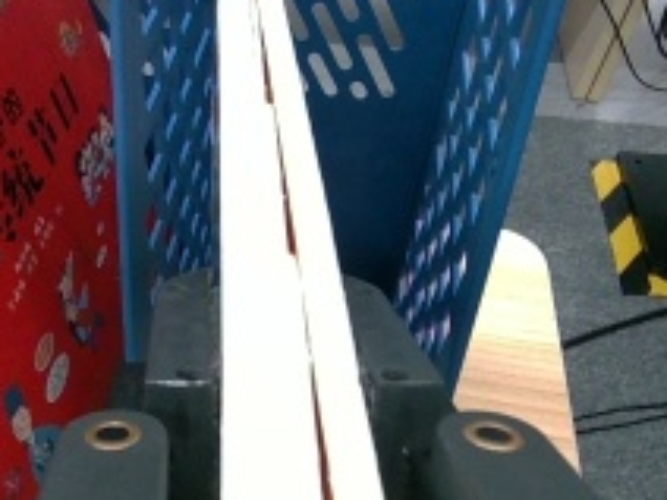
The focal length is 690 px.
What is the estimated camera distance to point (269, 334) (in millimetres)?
81

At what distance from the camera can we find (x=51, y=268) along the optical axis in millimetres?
200

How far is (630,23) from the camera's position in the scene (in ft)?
4.742

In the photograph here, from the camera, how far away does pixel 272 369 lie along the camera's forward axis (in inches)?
3.05

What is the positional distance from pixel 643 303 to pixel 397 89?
107.1 cm

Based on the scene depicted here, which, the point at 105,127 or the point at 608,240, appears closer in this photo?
the point at 105,127

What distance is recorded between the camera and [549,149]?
1453mm

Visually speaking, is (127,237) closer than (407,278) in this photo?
Yes

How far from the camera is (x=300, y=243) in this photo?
3.69 inches

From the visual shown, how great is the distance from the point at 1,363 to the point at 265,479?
5.35 inches

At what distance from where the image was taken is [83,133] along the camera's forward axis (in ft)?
0.727

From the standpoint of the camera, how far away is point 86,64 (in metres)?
0.226

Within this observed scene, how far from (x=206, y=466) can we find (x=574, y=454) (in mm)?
285

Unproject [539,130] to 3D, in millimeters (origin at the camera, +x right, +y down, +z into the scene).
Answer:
(403, -239, 1491)

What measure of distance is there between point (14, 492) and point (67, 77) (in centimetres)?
13.0

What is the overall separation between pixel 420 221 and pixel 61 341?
14.2 centimetres

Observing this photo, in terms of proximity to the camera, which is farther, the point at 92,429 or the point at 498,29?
the point at 498,29

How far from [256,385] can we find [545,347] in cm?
31.1

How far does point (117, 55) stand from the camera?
0.139 m

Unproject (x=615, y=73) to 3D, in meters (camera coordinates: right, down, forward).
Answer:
(0.597, -0.381, 1.641)

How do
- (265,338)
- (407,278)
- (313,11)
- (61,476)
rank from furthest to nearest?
(407,278), (313,11), (265,338), (61,476)

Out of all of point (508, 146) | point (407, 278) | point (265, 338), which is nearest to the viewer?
point (265, 338)

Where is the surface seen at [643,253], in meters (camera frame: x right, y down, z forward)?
(0.503, 0.008, 1.247)
